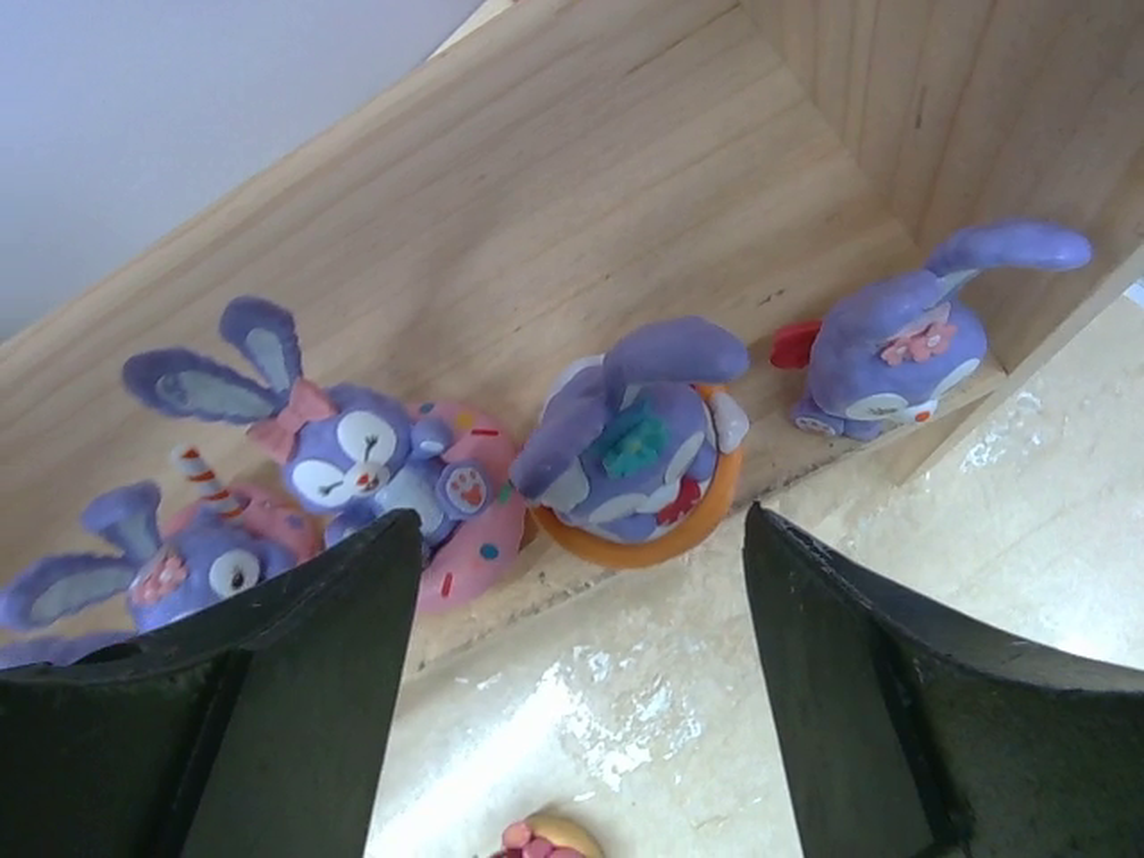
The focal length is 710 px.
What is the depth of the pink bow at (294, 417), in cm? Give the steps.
True span ≈ 2.1 cm
Opposite edges: (264, 449), (323, 389)
Apparent span = √((323 - 264)² + (449 - 389)²) = 84 px
Distance from the camera = focal length × true span / apparent span = 710 × 2.1 / 84 = 17.8 cm
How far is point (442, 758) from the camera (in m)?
0.421
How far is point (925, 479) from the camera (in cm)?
37.7
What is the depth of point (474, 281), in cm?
23.2
